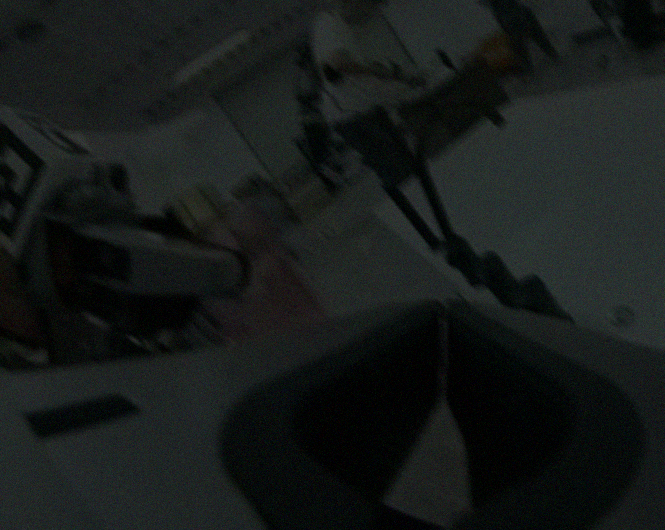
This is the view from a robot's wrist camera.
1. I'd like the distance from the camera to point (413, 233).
Roughly 0.92 m.
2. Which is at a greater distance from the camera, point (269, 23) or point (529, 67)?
Point (269, 23).
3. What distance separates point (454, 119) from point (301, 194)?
Roughly 3.57 m.
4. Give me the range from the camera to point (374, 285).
Roughly 2.20 m.
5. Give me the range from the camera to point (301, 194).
Roughly 5.18 m.
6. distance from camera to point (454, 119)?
Roughly 1.81 m.
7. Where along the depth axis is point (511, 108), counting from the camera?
Roughly 1.14 m.
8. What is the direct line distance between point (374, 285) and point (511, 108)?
Roughly 1.36 m.
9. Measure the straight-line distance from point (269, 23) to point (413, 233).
Roughly 4.62 m.
